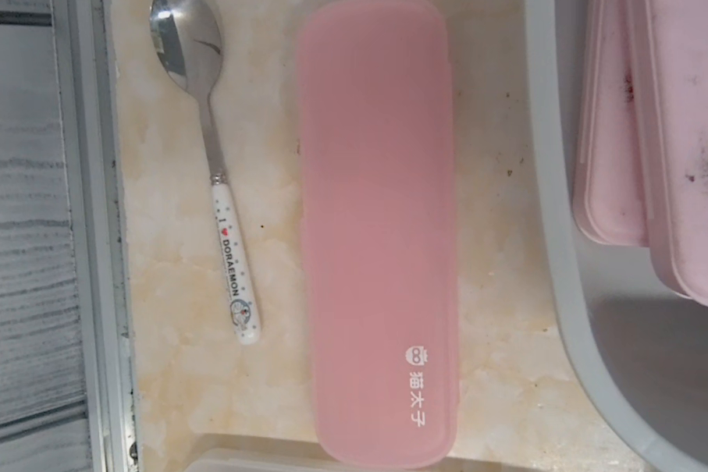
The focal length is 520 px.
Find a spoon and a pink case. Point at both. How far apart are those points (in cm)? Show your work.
Spoon: pixel (232, 247), depth ≈ 27.8 cm
Pink case: pixel (375, 229), depth ≈ 25.3 cm
Offset across the image ≈ 7.5 cm
Depth offset = 27.8 - 25.3 = 2.5 cm
Distance = √(offset across the image² + depth offset²) = √(7.5² + 2.5²) = 7.9 cm
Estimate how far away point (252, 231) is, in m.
0.283
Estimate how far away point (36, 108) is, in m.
0.322
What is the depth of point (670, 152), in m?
0.183
